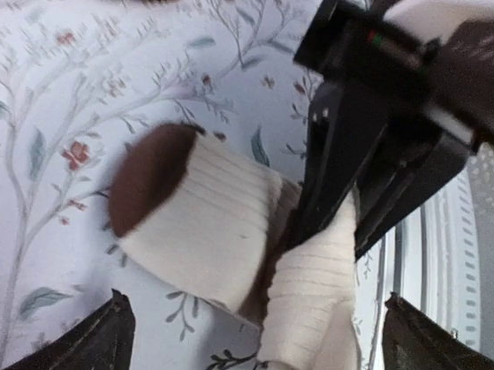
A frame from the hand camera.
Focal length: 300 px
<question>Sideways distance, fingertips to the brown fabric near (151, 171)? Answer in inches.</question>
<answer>1.9 inches to the left</answer>
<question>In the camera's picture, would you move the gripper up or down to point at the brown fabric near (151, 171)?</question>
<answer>up</answer>
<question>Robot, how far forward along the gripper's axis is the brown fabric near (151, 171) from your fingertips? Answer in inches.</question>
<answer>2.1 inches</answer>
